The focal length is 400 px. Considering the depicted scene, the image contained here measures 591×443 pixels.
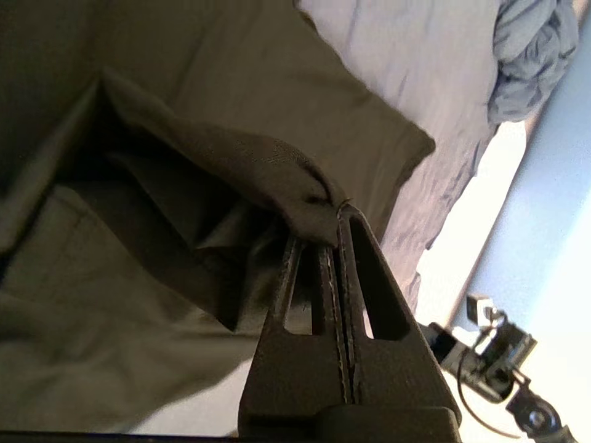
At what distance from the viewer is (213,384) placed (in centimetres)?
36.6

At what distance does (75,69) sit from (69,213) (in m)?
0.071

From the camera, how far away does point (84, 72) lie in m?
0.190

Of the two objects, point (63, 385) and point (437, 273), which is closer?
point (63, 385)

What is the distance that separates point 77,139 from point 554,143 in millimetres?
1275

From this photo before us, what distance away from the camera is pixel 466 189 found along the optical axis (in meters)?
1.096

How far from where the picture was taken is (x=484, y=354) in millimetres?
590

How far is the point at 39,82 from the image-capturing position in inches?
7.00

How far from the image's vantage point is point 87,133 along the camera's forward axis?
0.196m

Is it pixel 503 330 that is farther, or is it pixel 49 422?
pixel 503 330

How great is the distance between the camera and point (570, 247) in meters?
1.156

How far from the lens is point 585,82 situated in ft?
3.555

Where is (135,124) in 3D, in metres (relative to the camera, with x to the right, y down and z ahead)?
(-0.077, -0.047, 0.192)

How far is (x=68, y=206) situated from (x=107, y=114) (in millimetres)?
51

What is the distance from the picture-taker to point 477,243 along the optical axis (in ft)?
4.225

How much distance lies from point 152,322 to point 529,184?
3.991ft

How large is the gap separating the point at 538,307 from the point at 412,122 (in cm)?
97.7

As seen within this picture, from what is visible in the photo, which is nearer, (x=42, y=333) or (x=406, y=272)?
(x=42, y=333)

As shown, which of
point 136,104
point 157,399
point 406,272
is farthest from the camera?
point 406,272

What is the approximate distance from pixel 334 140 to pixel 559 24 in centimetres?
75.2

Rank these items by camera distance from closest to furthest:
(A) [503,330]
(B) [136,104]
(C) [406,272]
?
(B) [136,104]
(A) [503,330]
(C) [406,272]

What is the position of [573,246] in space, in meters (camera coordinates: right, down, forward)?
(0.800, 0.072, 1.156)

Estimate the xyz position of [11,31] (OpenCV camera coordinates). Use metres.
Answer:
(-0.117, -0.078, 0.163)
